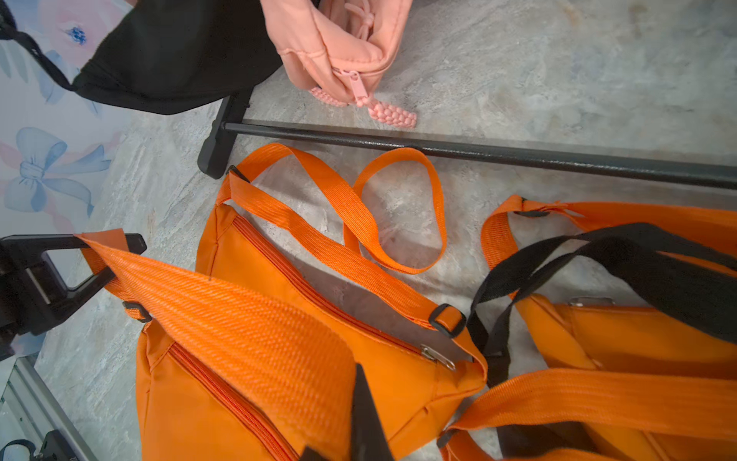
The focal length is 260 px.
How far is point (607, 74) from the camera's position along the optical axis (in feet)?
0.698

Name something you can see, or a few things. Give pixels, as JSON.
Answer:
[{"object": "orange strap", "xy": [238, 319]}]

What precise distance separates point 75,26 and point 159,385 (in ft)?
2.058

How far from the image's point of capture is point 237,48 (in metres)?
0.244

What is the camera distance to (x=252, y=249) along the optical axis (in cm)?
29.9

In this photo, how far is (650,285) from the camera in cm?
12.4

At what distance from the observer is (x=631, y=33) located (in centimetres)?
21.1

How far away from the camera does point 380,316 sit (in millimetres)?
242

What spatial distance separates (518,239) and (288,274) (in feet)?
0.711

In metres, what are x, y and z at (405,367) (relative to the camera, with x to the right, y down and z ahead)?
(0.039, 0.093, 0.189)

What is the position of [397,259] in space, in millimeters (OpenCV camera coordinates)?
(43, 26, 247)

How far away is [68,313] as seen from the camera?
0.651ft

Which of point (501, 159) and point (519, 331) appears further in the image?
point (501, 159)

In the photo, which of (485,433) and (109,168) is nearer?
(485,433)

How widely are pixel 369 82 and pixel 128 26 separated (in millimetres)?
200

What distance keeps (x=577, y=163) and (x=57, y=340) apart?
78.1 centimetres

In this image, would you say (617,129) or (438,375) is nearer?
(438,375)

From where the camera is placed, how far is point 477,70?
25.5cm
